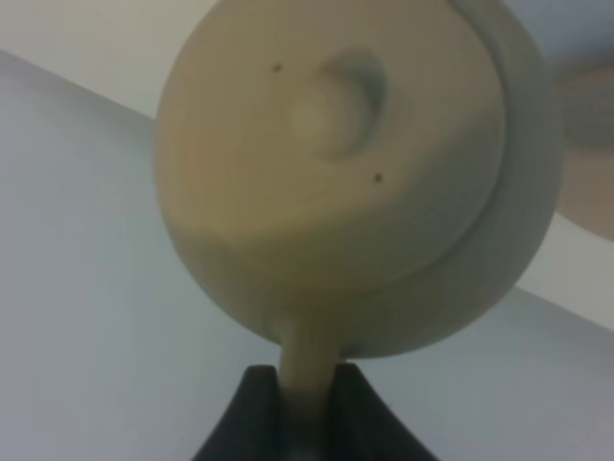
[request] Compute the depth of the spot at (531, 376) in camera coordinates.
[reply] The camera is 46.9 cm from the spot at (531, 376).
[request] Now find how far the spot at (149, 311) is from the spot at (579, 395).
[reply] Roughly 35.2 cm.
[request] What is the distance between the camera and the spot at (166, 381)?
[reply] I'd say 49.1 cm.
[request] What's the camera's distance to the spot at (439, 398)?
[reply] Approximately 48.1 cm.
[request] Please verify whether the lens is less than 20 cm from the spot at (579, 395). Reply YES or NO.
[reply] NO
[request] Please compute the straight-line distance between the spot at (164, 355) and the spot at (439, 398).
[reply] I'd say 23.0 cm.
